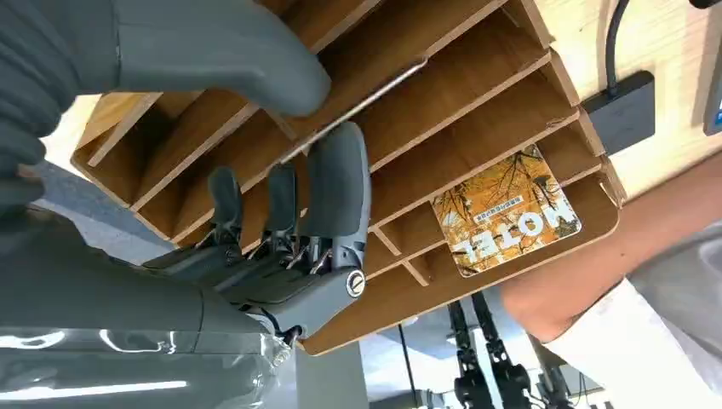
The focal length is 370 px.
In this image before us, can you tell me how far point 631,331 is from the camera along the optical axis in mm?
454

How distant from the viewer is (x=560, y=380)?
1883 millimetres

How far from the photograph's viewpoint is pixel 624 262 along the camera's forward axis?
440 mm

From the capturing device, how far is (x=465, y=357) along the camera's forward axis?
2.030 metres

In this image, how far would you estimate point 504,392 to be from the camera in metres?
1.807

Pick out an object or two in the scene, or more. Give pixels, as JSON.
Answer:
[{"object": "thin card", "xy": [358, 106]}]

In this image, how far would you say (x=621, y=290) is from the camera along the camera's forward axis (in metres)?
0.453

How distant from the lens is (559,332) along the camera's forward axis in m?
0.479

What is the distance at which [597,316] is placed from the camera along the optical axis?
461mm
